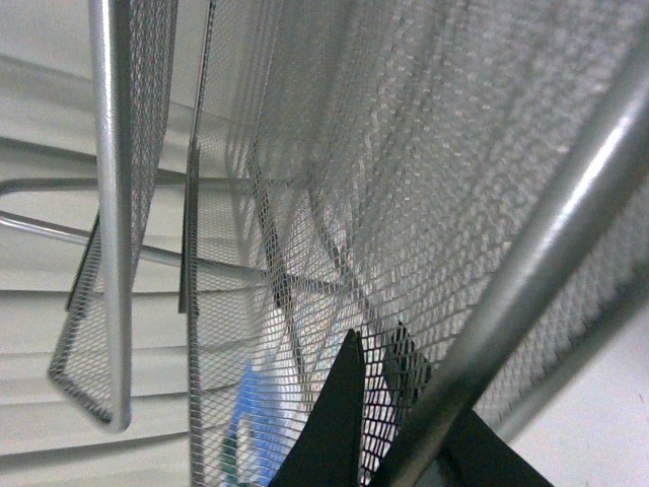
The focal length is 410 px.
Question: what depth is pixel [615, 111] at
Answer in cm.
Answer: 11.7

Question: Is pixel [546, 442] or is pixel [342, 364] the farther one from the camera?
Answer: pixel [546, 442]

Question: How far back from the lens is pixel [13, 298]? Answer in cm.
Answer: 42.9

Question: How far does pixel [523, 336] lie from the point of view of this shot? Answer in cm.
Answer: 9.6

Question: Do you think pixel [338, 446] or pixel [15, 292] is closer to the camera?
Answer: pixel [338, 446]

Question: What's the distance between pixel [13, 298] and pixel [615, 111]? Answer in cm.
Answer: 53.1

Question: Checking: how far is pixel [523, 336] from pixel [342, 364]? Answer in cm.
Answer: 4.7

